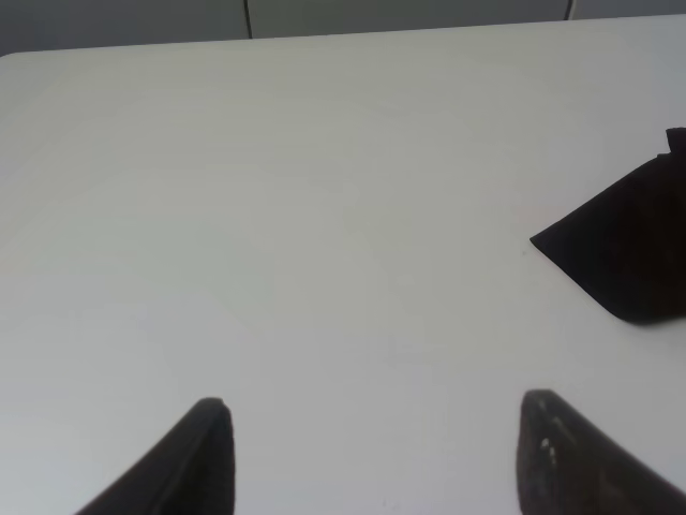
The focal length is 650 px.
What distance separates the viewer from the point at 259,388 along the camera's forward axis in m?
0.306

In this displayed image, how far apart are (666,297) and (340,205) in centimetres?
18.5

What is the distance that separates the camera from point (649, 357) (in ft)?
1.014

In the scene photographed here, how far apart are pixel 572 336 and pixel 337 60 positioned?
0.317 metres

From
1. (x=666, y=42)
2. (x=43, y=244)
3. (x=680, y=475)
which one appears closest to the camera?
(x=680, y=475)

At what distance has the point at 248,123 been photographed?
473 mm

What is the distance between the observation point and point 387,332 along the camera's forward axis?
327 mm

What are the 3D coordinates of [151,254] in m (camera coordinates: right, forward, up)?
(-0.108, 0.372, 0.000)

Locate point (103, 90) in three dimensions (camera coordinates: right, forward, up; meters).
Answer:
(-0.185, 0.512, 0.127)

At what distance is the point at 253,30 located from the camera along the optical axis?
25.54 inches

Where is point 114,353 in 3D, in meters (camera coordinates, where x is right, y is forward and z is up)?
(-0.112, 0.323, -0.049)

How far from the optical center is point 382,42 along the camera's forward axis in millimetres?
555

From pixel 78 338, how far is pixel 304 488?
0.144 meters

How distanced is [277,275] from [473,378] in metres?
0.120

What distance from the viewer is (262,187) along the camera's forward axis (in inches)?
16.33

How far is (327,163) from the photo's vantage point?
43.2cm

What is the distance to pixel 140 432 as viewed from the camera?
29.2 cm

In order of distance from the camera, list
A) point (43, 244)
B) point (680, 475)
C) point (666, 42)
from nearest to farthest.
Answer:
point (680, 475) < point (43, 244) < point (666, 42)

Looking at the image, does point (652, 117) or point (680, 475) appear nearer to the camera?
point (680, 475)

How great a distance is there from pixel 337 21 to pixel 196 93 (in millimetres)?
202

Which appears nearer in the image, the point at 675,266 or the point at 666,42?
the point at 675,266

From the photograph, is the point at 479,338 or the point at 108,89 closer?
the point at 479,338

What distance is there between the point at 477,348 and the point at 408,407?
49 millimetres
